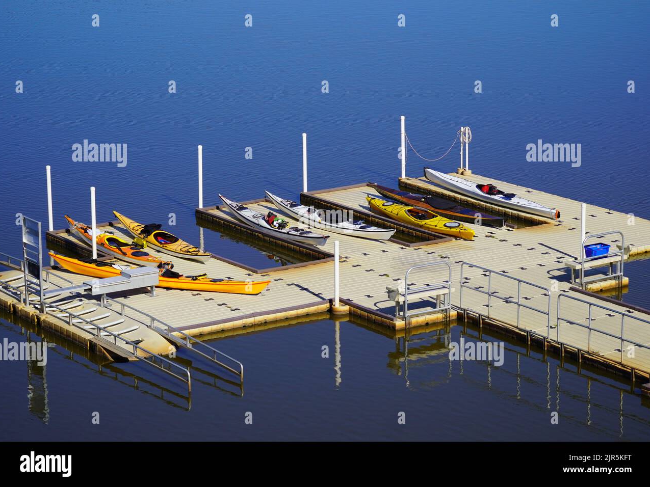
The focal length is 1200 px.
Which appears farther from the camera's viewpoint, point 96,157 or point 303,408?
point 96,157

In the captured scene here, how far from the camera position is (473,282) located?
48871mm

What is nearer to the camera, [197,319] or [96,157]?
[197,319]

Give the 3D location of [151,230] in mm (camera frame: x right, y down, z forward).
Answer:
(-7959, -619, 55068)

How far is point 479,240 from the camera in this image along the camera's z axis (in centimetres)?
5515

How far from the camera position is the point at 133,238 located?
184 feet

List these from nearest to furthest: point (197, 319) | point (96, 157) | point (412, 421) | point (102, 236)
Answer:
point (412, 421), point (197, 319), point (102, 236), point (96, 157)

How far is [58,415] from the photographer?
3885 centimetres

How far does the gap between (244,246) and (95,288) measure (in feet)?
41.4

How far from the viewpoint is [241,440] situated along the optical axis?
1451 inches

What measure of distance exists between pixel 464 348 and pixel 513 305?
3.36m

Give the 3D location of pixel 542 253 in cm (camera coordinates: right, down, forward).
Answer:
(957, 46, 5287)

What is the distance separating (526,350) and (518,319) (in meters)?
1.51

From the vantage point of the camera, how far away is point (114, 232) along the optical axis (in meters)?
57.3

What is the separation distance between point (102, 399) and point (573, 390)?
618 inches

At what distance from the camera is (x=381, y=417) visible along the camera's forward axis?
126ft

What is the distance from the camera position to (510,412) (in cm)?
3871

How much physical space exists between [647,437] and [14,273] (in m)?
26.5

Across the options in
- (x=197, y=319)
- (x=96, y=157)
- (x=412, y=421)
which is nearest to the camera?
(x=412, y=421)

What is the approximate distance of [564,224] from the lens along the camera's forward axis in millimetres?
57368

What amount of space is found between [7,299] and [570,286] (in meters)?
22.4

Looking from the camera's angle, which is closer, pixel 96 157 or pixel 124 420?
pixel 124 420

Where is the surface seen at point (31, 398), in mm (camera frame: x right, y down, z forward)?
(-9820, 5191, 40225)
